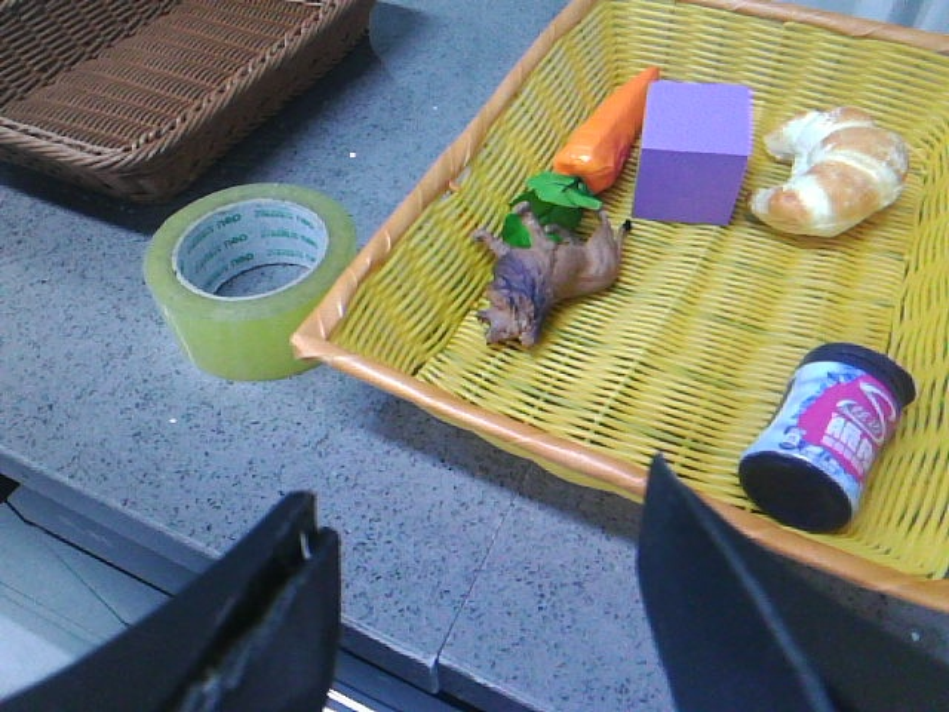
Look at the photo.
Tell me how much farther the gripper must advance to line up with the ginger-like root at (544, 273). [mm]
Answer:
Estimated 279 mm.
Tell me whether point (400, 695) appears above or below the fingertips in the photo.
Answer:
Point (400, 695) appears below the fingertips in the photo.
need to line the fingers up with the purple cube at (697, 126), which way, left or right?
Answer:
right
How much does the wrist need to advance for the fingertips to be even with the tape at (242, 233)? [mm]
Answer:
Roughly 327 mm.
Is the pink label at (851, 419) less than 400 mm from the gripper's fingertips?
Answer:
Yes
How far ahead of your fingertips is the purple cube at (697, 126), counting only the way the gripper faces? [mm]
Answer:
346 mm.
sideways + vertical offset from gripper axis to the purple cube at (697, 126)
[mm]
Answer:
The sideways and vertical offset from the gripper's axis to the purple cube at (697, 126) is 127 mm right and 36 mm up.
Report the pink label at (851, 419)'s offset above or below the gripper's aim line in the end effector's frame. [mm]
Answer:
The up/down move of the end effector in its own frame that lines it up with the pink label at (851, 419) is 70 mm down.
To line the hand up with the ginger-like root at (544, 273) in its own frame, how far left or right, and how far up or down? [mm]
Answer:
The gripper should go 35 mm right and 33 mm down.
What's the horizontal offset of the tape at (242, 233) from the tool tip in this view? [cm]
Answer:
Something like 14.0 cm left.
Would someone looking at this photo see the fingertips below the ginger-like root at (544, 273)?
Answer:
Yes.
